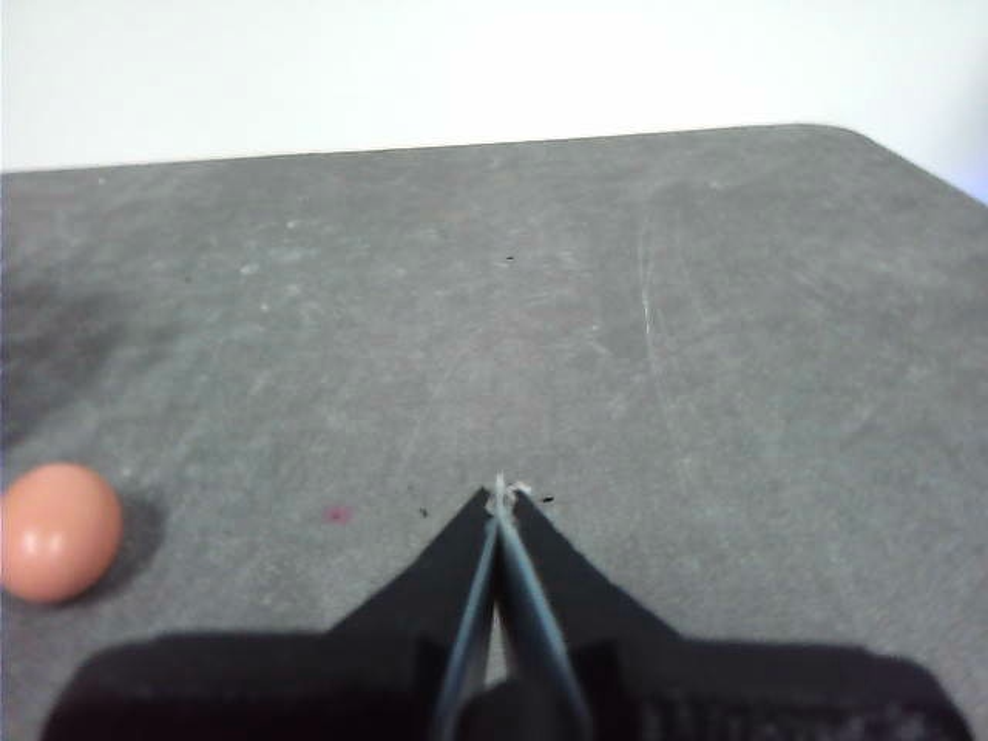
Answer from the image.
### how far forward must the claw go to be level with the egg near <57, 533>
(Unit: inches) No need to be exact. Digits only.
4

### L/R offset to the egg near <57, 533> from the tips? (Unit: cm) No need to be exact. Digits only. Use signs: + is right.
-16

